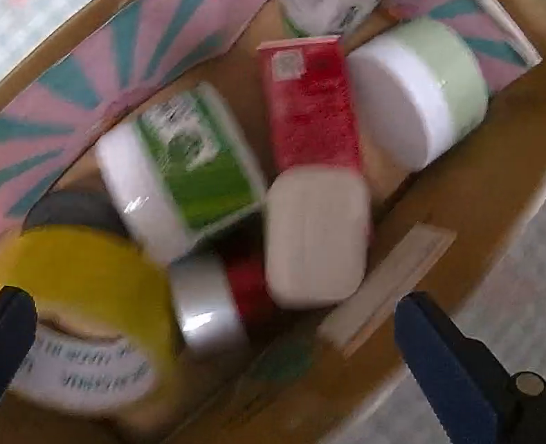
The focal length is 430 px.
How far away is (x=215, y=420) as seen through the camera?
18.7 centimetres

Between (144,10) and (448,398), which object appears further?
(144,10)

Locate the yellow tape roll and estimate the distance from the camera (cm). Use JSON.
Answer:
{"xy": [85, 321], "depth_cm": 14.2}

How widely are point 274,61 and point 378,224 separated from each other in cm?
10.0

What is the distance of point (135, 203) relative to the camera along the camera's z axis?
160mm

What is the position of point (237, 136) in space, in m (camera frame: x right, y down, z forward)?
(-0.014, -0.034, 0.166)

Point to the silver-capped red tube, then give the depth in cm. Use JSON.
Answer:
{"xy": [218, 309], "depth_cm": 17.7}

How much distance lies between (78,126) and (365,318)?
0.156m

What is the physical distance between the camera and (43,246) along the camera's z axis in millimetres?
154

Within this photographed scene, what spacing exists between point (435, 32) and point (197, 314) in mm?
167

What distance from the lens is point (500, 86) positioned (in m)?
0.199

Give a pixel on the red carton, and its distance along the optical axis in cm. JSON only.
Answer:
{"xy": [311, 109], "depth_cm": 19.1}

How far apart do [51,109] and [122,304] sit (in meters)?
0.086

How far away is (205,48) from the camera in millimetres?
206

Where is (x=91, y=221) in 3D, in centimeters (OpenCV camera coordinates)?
(-7.8, 0.1, 17.4)

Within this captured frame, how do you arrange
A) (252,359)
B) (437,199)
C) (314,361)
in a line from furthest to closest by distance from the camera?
(252,359)
(437,199)
(314,361)

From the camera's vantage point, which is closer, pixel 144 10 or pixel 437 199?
pixel 144 10

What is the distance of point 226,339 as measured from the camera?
180 millimetres

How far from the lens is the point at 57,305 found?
0.453ft

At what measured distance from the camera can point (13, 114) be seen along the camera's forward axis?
0.452 ft

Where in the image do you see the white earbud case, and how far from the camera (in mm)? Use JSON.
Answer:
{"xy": [316, 239], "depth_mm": 175}
